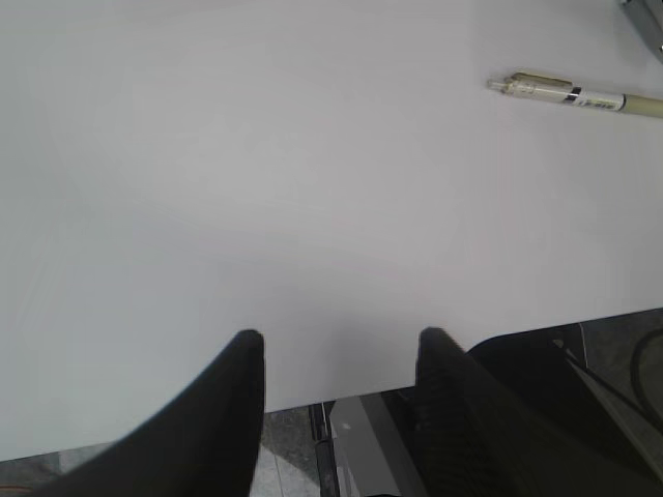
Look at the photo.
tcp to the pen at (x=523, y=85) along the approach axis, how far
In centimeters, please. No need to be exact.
Along where the gripper points, the separation between its tips and the pen at (x=523, y=85) is 26 centimeters.
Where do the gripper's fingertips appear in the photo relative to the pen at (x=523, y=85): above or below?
The gripper's fingertips appear below the pen at (x=523, y=85) in the photo.
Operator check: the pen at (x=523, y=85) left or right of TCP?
To center on the pen at (x=523, y=85), the arm must translate right.
